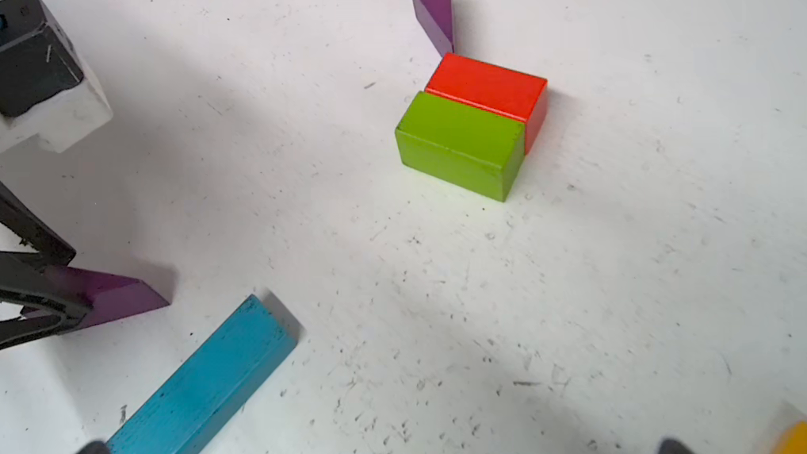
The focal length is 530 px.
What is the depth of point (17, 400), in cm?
27.1
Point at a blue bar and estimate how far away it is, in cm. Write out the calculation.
Position in the image: (162, 437)
Edges: (167, 380), (220, 428)
Size in the image = √((220 - 167)² + (428 - 380)²) = 72 px
True size ≈ 3.2 cm
Distance = focal length × true size / size in the image = 530 × 3.2 / 72 = 23.6 cm
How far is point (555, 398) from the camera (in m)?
0.22
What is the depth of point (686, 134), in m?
0.28
